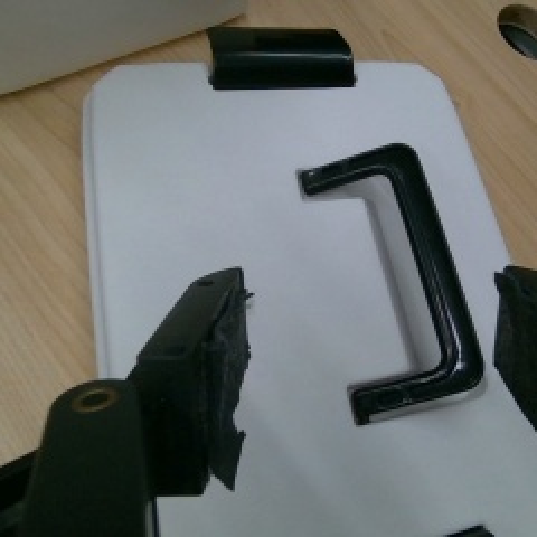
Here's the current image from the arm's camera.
Q1. So how far away from us is the glossy black U-shaped handle in this picture (m)? Round it.
A1. about 0.19 m

Q2. Length of the black latch clip (m)? Round it.
A2. about 0.07 m

Q3. Using depth, how far is the black latch clip at (x=278, y=57) from the glossy black U-shaped handle at (x=439, y=278) (m)? Round it.
A3. about 0.13 m

